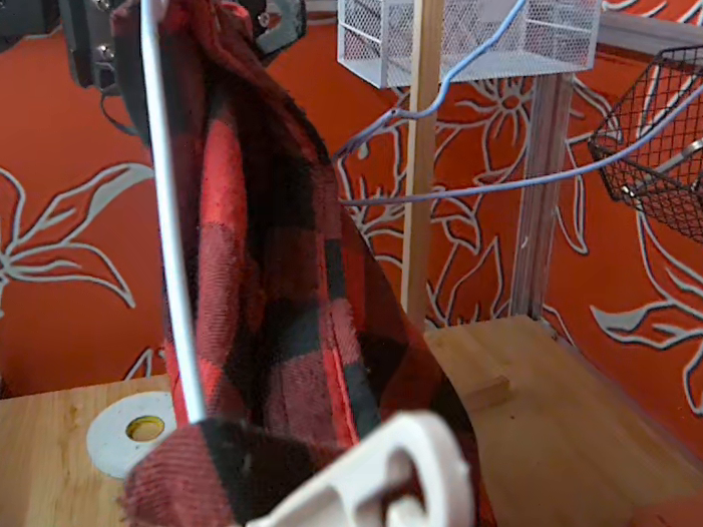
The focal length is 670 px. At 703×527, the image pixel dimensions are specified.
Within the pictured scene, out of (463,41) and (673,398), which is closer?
(463,41)

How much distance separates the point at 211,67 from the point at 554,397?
0.683m

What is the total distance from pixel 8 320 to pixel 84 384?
0.127 meters

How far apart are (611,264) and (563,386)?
0.155 meters

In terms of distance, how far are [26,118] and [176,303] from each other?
617 millimetres

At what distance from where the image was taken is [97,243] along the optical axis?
31.33 inches

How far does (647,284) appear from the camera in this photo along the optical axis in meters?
0.824

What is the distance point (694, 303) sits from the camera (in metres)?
0.766

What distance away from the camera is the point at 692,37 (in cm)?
67.8

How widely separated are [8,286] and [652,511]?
2.308 feet

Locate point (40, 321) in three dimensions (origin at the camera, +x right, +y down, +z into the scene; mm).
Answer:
(-387, 63, 810)

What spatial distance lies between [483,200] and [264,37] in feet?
2.284

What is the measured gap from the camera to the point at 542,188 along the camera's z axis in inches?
37.45

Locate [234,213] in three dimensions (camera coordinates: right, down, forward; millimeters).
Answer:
(-41, -17, 226)

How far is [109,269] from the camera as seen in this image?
2.670ft

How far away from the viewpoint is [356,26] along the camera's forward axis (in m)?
0.739

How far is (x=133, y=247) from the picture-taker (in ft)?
2.667

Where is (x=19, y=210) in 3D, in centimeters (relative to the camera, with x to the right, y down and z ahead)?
(-38.9, -6.0, 75.0)

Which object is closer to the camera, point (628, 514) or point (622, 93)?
point (628, 514)

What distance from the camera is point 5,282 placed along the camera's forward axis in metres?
0.776
